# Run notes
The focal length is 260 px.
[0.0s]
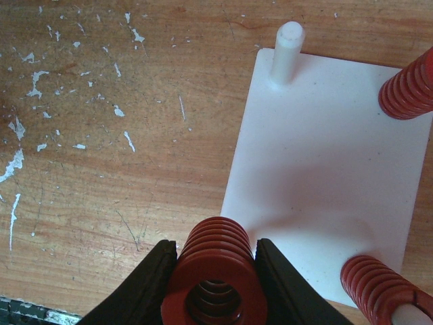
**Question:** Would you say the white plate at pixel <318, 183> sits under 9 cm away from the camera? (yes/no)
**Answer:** No.

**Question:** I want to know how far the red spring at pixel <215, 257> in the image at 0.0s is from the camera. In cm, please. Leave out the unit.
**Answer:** 7.9

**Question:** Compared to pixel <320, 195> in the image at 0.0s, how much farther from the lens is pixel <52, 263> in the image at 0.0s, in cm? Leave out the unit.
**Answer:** 4.4

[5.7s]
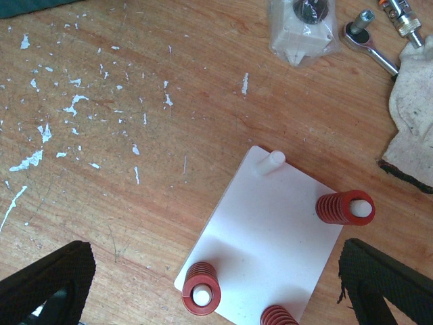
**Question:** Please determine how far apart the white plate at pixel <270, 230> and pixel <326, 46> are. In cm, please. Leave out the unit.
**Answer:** 20.3

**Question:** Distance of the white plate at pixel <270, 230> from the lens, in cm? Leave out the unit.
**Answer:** 25.8

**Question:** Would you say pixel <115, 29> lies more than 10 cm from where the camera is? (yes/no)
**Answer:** Yes.

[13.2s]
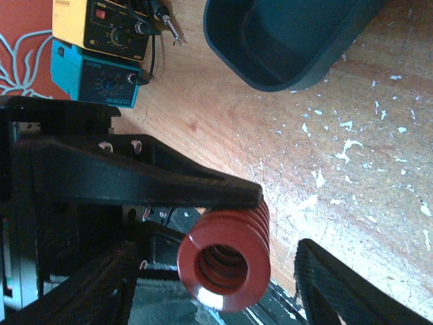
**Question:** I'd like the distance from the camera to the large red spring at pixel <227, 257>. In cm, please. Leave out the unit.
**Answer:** 9.1

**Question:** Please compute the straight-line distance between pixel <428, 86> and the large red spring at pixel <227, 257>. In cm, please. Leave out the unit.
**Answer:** 24.9

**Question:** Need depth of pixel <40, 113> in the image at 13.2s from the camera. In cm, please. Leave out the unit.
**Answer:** 10.7

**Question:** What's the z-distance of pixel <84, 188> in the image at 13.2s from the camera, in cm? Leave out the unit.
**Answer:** 9.0

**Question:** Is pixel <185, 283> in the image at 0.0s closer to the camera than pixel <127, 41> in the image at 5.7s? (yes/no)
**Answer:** Yes.

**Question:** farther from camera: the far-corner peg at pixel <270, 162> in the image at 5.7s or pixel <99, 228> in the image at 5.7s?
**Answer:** pixel <99, 228> in the image at 5.7s

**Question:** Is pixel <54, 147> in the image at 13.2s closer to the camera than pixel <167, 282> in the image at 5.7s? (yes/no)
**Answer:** Yes.

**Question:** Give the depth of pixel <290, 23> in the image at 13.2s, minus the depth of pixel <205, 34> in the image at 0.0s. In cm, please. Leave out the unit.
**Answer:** 9.8

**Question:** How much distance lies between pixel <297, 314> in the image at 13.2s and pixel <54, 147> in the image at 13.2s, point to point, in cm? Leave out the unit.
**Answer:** 33.8

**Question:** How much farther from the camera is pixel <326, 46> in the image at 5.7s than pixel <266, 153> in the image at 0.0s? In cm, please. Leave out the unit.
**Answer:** 9.8

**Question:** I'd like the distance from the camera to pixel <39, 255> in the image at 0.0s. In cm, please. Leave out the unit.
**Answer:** 22.2

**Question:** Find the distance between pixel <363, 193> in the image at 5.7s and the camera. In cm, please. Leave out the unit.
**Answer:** 21.8

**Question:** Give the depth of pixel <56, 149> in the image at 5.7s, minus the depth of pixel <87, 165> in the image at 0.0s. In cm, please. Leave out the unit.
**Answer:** 5.4

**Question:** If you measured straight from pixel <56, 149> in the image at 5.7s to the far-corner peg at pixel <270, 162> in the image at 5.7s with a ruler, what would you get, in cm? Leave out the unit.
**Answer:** 22.0

